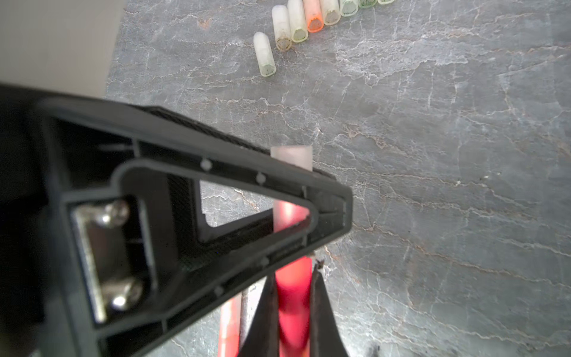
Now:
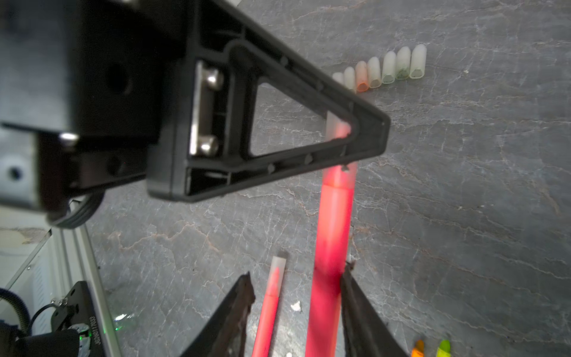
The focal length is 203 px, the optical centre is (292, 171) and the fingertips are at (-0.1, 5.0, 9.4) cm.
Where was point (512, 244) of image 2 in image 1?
[526, 224]
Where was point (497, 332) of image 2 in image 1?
[513, 340]
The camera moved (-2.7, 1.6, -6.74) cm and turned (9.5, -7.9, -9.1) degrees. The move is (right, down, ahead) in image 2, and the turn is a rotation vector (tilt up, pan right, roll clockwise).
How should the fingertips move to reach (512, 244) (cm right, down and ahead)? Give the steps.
Same point in image 1: (526, 224)
Lens distortion: small
Without the rotation = (526, 224) rotated by (-9.5, 7.9, 9.1) degrees = (612, 329)
Shift in x = 612 - 512 = 100 px
Pixels from centre = 612 - 292 = 320 px
Depth = (focal length * move right - pixels from centre * move ahead) / shift = (203 * (-2.7) - 320 * (-6.74)) / 100 = (-548.1 - (-2156.8)) / 100 = 1608.7 / 100 = 16.1 cm
Right of the camera: about 17.5 cm
Down from the camera: about 5.5 cm
From the fingertips = (right, down, depth) - fingertips = (17.5, 5.5, 16.1) - (-0.1, 5.0, 9.4) = (17.6, 0.5, 6.7) cm
Between the fingers? no
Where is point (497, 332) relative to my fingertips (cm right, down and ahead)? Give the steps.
Same point in image 1: (513, 340)
Lens distortion: small
Without the rotation = (513, 340) rotated by (-9.5, 7.9, 9.1) degrees = (602, 509)
Shift in y = 509 - 332 = 177 px
Pixels from centre = 509 - 171 = 338 px
Depth = (focal length * move down - pixels from centre * move ahead) / shift = (203 * 1.6 - 338 * (-6.74)) / 177 = (324.8 - (-2278.12)) / 177 = 2602.92 / 177 = 14.7 cm
Right of the camera: about 14.9 cm
Down from the camera: about 11.1 cm
From the fingertips = (right, down, depth) - fingertips = (14.9, 11.1, 14.7) - (-0.1, 5.0, 9.4) = (15.0, 6.1, 5.3) cm
Between the fingers? no
